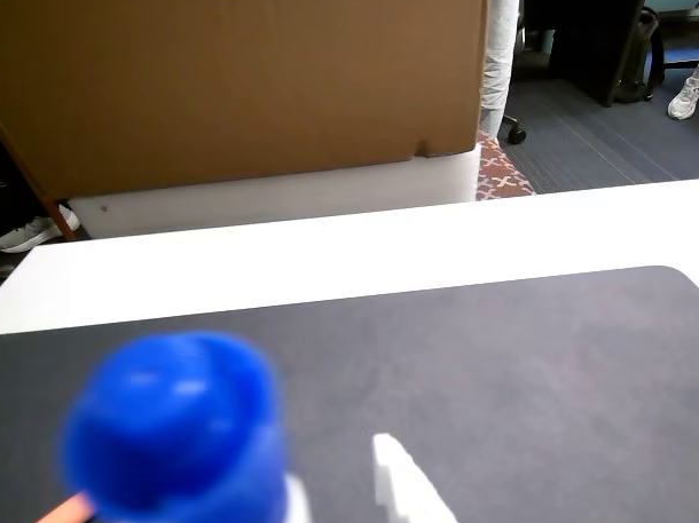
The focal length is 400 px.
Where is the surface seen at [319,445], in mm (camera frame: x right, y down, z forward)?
(-11, 70, 150)

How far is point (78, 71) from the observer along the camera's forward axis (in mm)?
299

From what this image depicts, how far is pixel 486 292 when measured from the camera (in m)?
0.20

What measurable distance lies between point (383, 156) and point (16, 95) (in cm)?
29.7

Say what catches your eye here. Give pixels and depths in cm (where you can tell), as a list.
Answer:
- brown panel (237,78): 31.0 cm
- blurred blue cap (179,429)

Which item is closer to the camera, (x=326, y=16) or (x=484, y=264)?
(x=484, y=264)

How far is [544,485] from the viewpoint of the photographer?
133 mm

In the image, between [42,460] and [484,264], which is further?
[484,264]

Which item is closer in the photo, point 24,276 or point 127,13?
point 24,276

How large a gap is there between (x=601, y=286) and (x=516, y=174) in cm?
40.3

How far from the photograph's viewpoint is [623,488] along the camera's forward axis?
0.13 metres

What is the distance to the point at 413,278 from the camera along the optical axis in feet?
0.70

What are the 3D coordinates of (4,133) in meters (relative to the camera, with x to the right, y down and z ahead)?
(-0.287, -0.107, 0.328)

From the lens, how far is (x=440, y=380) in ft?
0.54

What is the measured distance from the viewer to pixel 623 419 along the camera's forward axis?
146 millimetres

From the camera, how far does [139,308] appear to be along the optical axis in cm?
21.5

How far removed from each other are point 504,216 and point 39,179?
0.39m

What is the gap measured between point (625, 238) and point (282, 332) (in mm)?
194
